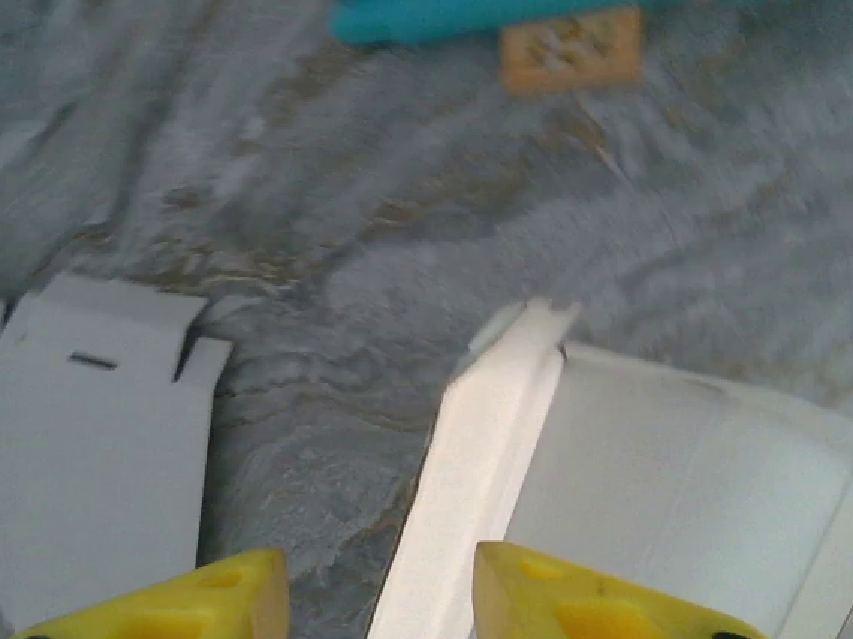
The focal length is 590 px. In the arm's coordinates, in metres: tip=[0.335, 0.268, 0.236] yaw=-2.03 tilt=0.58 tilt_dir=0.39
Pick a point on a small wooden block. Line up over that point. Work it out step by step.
Small wooden block: at (588, 50)
Going straight down, the gripper lands at: (574, 394)
Offset right in the picture ≈ 0.009 m
Offset up in the picture ≈ 0.158 m
Picture right, in the arm's axes = (cos(yaw), sin(yaw)) = (cos(-2.03), sin(-2.03)) = (-0.443, -0.896)
Picture up, in the arm's axes = (-sin(yaw), cos(yaw)) = (0.896, -0.443)
Move = offset right · picture right + offset up · picture up = 0.009 · (-0.443, -0.896) + 0.158 · (0.896, -0.443) = (0.138, -0.078) m
New position = tip + move = (0.335, 0.268) + (0.138, -0.078) = (0.473, 0.190) m
Length of the move = √(0.138² + (-0.078)²) = 0.159 m
Lined up before the move (within 0.02 m)? 0.159 ≥ 0.02, so no
